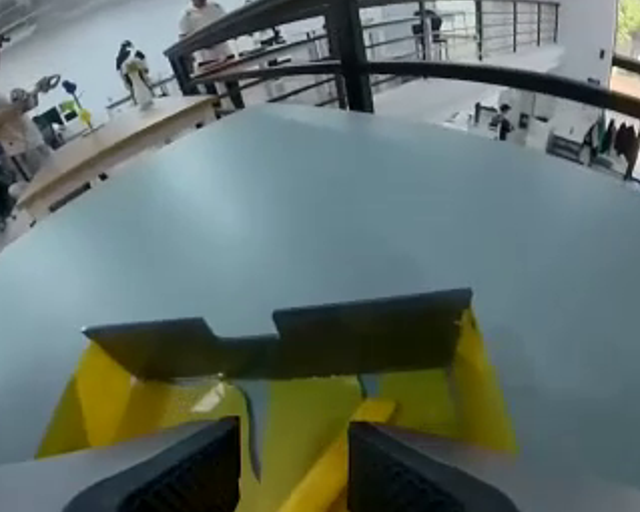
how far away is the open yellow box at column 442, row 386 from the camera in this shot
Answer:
14.1 centimeters
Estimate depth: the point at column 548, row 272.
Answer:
19.1 centimeters
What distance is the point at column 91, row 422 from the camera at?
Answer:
13.2 centimeters
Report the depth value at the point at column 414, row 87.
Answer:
343.0 centimeters
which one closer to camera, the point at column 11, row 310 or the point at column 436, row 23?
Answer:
the point at column 11, row 310
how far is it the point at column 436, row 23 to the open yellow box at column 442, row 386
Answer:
489.5 centimeters
